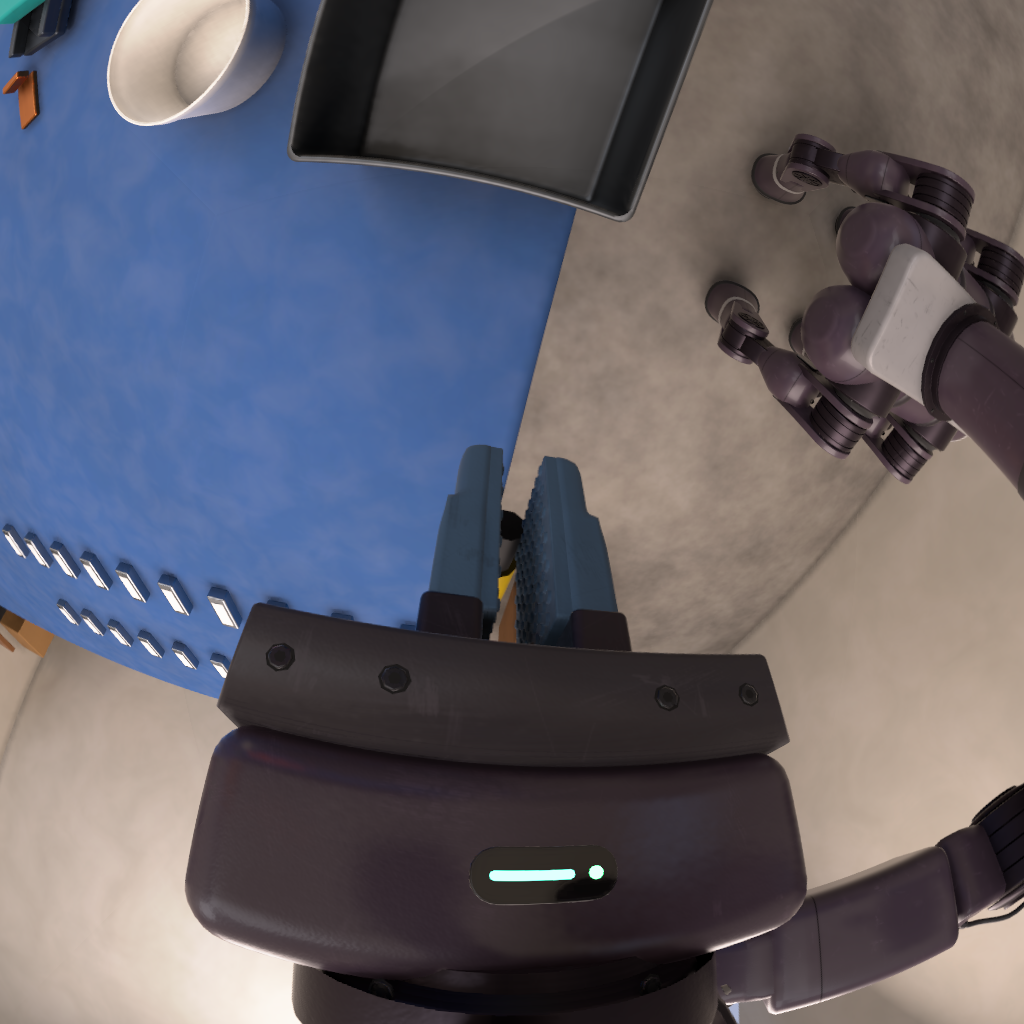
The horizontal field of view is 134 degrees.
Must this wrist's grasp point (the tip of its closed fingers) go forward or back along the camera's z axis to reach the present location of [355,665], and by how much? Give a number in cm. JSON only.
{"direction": "back", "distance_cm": 7.2}

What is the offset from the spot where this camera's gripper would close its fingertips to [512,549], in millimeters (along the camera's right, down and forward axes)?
(1, 15, 4)

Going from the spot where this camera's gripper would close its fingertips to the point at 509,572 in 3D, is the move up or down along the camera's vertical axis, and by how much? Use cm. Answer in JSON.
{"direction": "down", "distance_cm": 2.3}

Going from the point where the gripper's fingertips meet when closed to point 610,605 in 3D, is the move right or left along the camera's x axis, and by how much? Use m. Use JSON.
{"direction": "right", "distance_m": 0.020}

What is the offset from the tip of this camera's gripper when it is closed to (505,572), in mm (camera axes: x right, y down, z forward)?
(-2, 23, 13)

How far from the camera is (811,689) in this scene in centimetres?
146.7

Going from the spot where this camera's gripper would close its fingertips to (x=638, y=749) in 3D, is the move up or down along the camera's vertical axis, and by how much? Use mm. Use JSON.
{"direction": "down", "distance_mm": 39}

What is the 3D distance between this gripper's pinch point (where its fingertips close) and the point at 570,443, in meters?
1.118

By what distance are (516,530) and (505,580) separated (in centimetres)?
2.2

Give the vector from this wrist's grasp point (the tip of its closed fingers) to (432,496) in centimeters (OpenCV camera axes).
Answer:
(-6.5, -1.0, 22.7)

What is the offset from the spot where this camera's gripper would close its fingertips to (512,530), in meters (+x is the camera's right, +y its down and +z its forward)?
(0.001, 0.009, 0.002)

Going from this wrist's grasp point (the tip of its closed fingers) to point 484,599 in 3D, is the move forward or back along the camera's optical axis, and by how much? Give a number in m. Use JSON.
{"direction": "back", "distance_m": 0.050}

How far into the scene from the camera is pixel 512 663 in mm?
65

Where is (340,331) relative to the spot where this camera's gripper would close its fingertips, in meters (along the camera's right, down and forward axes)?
(-0.113, -0.116, 0.127)

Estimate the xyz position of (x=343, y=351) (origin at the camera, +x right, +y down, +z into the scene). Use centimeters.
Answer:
(-11.4, -10.8, 26.8)

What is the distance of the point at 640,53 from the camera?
13.4cm

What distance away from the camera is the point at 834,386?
52.1cm

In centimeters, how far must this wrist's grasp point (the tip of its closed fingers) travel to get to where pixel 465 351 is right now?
17.6
